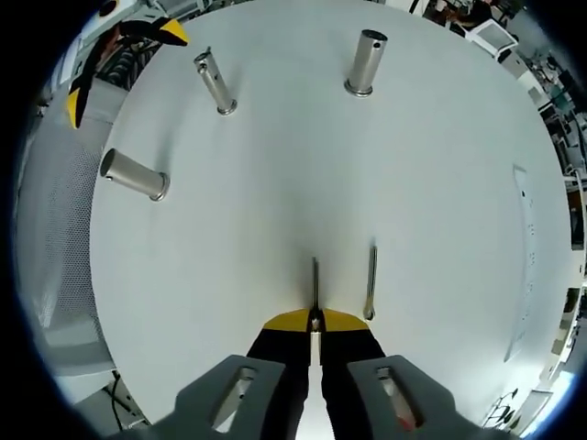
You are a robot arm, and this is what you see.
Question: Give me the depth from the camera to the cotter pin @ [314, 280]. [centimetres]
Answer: The cotter pin @ [314, 280] sits about 12.4 cm away.

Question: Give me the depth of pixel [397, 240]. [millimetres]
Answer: 127 mm from the camera.

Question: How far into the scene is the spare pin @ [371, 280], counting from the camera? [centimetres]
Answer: Looks like 12.4 cm.

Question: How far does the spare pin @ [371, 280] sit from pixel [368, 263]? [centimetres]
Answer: Around 1.2 cm, point to point.

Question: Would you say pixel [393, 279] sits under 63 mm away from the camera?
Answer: No.

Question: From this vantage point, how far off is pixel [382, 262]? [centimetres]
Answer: Looks like 12.5 cm.

